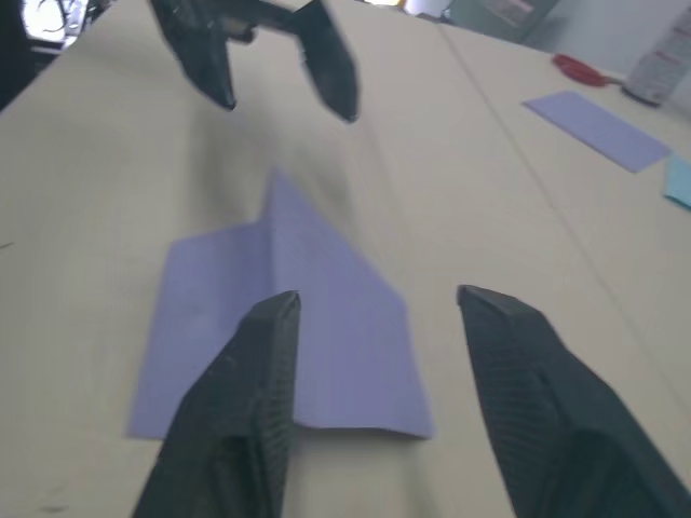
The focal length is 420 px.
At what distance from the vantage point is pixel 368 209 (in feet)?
0.844

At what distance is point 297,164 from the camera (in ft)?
0.873

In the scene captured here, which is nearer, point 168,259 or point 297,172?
point 168,259

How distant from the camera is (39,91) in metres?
0.243

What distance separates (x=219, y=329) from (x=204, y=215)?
0.069m

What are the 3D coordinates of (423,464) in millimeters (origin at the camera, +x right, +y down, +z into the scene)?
(30, 79, 160)

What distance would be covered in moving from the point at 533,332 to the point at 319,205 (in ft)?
0.607

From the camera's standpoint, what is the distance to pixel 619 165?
43.0 cm

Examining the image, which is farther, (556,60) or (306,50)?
(556,60)

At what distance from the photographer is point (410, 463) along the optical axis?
0.520ft

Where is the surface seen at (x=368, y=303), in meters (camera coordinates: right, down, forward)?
(0.011, 0.023, 0.202)

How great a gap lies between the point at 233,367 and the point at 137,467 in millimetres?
96

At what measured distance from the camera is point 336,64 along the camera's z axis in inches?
8.32

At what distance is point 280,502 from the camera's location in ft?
0.227

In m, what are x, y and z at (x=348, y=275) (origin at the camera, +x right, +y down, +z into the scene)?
(0.001, 0.010, 0.209)

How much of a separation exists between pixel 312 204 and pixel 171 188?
0.250 ft

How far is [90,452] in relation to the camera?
0.431 ft

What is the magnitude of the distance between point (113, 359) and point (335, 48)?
0.566 feet

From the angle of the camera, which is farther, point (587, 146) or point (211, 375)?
point (587, 146)

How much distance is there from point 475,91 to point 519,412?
450mm

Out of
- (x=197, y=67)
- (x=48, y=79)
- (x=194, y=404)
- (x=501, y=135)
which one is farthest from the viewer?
(x=501, y=135)

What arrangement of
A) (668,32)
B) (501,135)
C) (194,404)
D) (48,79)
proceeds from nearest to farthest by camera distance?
(194,404) < (48,79) < (501,135) < (668,32)

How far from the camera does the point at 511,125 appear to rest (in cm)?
41.8
